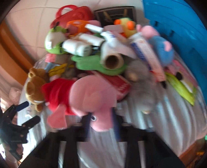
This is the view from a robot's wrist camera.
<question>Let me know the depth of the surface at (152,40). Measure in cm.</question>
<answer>17.3 cm.</answer>
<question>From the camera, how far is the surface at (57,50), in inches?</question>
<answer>9.4 in.</answer>
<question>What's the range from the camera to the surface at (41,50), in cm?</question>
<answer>55.9 cm.</answer>
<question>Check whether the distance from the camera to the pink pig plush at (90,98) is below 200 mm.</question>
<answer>Yes.</answer>
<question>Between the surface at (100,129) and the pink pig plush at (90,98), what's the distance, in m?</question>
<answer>0.054 m.</answer>
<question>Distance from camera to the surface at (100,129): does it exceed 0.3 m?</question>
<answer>No.</answer>
